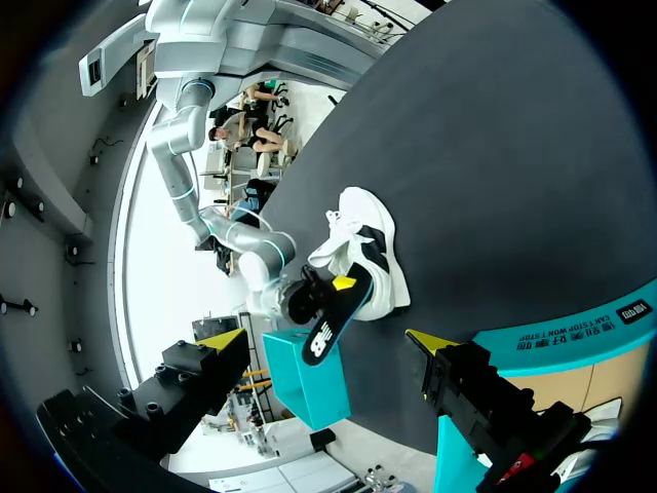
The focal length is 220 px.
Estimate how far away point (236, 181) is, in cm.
303.4
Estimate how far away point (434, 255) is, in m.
0.35
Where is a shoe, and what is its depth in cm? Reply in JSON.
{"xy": [361, 238], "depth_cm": 40.2}
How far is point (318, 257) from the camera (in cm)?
40.4
